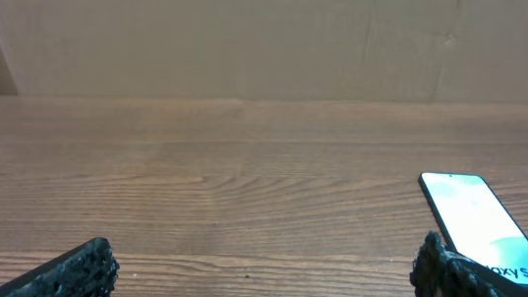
To center the gripper on the phone, go left or right?

right

how far till the fingertips are even with the phone
Report lengths in centimetres.

17.0 cm from the fingertips.

